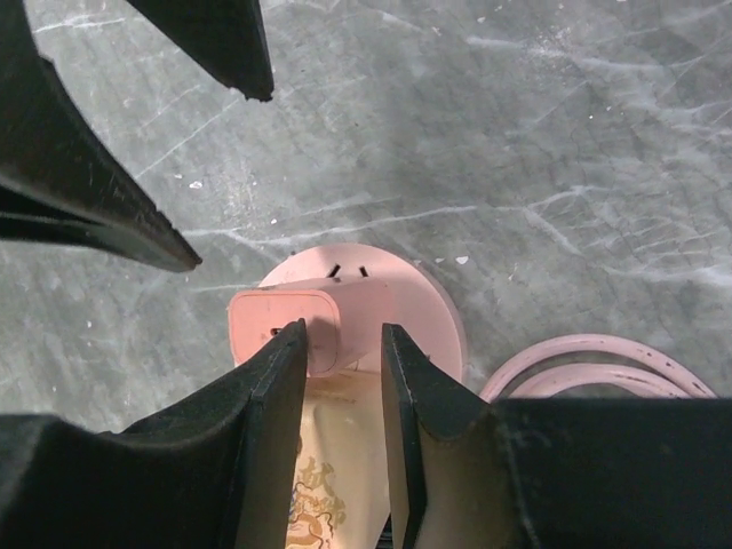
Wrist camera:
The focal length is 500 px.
Seen from the camera, the spot at (x=21, y=205) lies at a depth of 11.0 centimetres.
The estimated depth of the spot at (x=482, y=386) from the camera is 22.3 centimetres.
The distance from the spot at (x=591, y=312) to the spot at (x=427, y=154) is 10.1 centimetres.
The z-distance from the camera to the spot at (x=315, y=418) is 14.9 centimetres.
Of the spot at (x=591, y=312) and the spot at (x=170, y=90), nearest the camera position is the spot at (x=591, y=312).
Weighing the spot at (x=286, y=372) against the spot at (x=427, y=154) for camera distance, the nearer is the spot at (x=286, y=372).
The straight-line distance between the spot at (x=315, y=418) and the spot at (x=21, y=205) is 9.4 centimetres.
